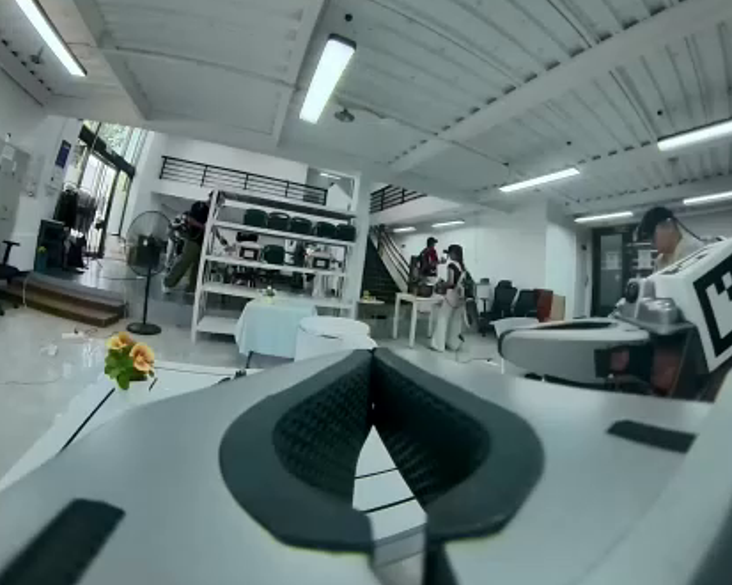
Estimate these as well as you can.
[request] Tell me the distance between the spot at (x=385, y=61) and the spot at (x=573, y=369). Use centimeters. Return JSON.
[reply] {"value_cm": 245.8}
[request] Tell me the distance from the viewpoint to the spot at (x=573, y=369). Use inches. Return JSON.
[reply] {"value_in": 6.0}
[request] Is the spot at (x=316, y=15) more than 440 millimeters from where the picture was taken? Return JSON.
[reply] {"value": true}
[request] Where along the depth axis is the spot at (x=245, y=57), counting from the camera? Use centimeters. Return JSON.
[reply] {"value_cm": 166.1}
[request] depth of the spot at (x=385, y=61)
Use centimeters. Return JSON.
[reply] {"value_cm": 166.2}
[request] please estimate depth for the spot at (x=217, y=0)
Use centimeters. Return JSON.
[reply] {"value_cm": 101.3}
